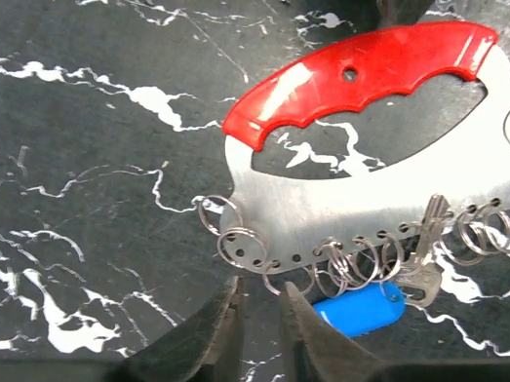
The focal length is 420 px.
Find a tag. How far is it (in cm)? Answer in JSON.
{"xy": [367, 309], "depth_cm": 19.3}
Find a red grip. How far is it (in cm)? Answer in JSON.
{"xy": [393, 57], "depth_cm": 17.4}
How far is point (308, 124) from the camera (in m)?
0.19
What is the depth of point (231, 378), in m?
0.10
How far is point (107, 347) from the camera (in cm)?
22.1
